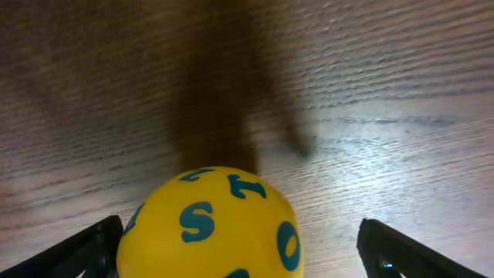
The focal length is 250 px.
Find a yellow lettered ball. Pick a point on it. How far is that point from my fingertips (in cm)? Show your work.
Where the fingertips would meet: at (244, 230), depth ≈ 9.5 cm
Yellow lettered ball: at (211, 228), depth ≈ 6.8 cm
Ahead = object depth - fingertip depth = 6.8 - 9.5 = -2.7 cm
Right of the fingertips ≈ -0.9 cm
Down from the fingertips ≈ -1.0 cm
Straight-line distance = √(ahead² + right² + down²) = √((-2.7)² + (-0.9)² + (-1.0)²) = 3.0 cm
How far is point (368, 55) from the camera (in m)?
0.095
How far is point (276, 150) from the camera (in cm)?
11.2
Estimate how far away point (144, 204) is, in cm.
8.2
